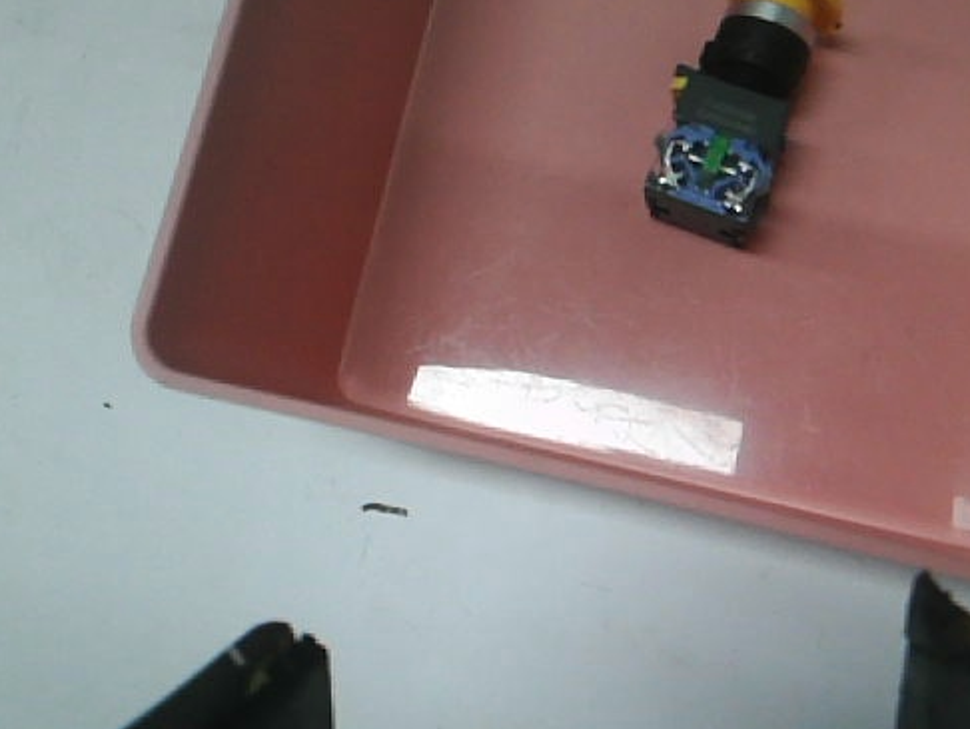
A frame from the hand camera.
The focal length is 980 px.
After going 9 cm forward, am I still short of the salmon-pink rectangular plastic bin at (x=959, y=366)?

yes

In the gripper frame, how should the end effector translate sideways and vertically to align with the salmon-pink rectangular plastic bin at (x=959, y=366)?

right by 11.0 cm; down by 2.2 cm

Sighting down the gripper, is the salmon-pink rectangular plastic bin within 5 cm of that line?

no

